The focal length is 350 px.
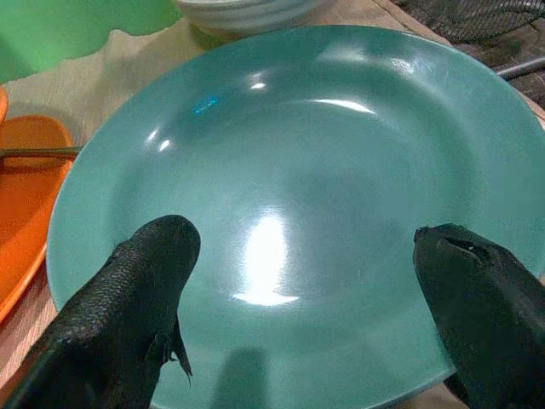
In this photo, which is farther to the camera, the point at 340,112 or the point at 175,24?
the point at 175,24

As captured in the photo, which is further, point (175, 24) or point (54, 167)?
point (175, 24)

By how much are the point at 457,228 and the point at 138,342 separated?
79 millimetres

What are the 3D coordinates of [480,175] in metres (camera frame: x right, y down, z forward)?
(0.086, -0.012, 0.144)

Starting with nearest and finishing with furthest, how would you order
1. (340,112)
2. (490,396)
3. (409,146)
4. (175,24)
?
(490,396), (409,146), (340,112), (175,24)

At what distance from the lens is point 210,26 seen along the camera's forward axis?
22.1 cm

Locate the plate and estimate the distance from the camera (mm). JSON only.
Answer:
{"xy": [289, 169], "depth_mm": 183}

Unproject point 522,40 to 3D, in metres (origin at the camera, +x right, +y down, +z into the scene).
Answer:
(0.481, -0.320, 0.672)

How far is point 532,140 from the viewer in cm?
13.5

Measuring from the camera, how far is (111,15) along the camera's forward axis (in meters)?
0.32

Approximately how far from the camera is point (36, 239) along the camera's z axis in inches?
7.37

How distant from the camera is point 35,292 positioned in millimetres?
173

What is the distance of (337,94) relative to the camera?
0.20 metres

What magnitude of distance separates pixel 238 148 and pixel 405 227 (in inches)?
3.98

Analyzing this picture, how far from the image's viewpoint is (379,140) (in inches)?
7.11

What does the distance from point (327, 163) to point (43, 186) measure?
17.5 cm

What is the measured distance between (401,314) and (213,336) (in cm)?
7.1

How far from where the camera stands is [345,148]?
0.18 m
